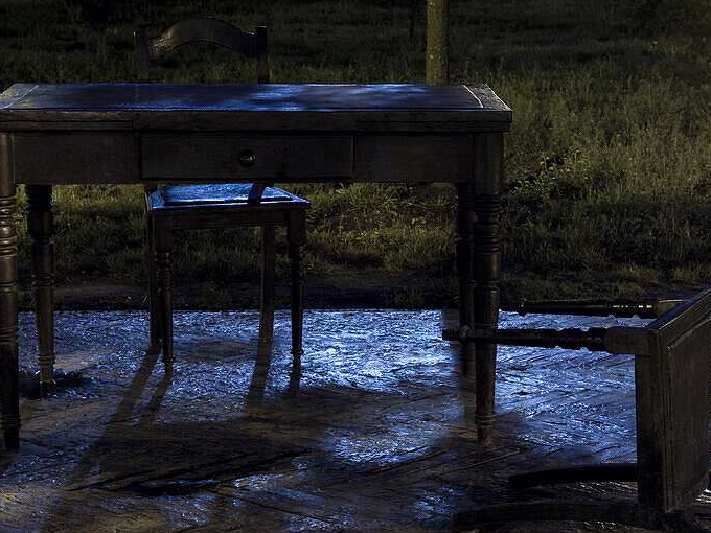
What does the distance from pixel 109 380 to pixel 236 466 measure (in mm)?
1138

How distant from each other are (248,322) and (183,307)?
0.60 m

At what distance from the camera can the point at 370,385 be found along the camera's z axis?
4823mm

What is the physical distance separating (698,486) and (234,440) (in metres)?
1.56

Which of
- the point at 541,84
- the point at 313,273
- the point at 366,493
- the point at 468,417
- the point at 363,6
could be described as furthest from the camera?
the point at 363,6

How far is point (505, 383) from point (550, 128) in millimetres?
6080

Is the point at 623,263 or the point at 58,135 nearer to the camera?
the point at 58,135

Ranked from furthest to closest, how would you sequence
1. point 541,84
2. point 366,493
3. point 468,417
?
1. point 541,84
2. point 468,417
3. point 366,493

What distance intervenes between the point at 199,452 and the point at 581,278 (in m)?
3.38

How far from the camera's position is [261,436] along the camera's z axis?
425 cm

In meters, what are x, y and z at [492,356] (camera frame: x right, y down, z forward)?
(0.43, 0.28, 4.08)

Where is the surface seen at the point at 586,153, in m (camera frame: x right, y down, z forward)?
(1.71, -0.84, 9.66)

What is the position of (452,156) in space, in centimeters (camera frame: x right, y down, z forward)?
(29, -34, 398)

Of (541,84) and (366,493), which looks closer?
(366,493)

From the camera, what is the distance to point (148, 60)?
5.33 metres

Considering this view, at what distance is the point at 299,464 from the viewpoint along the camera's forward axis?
3970 mm

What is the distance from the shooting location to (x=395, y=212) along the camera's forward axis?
8.69m

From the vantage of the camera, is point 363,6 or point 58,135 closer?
point 58,135

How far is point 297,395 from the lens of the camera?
471 centimetres

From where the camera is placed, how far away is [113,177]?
3.96 m

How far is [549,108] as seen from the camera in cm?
1122

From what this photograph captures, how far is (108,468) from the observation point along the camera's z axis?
155 inches

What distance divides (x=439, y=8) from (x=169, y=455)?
513 centimetres
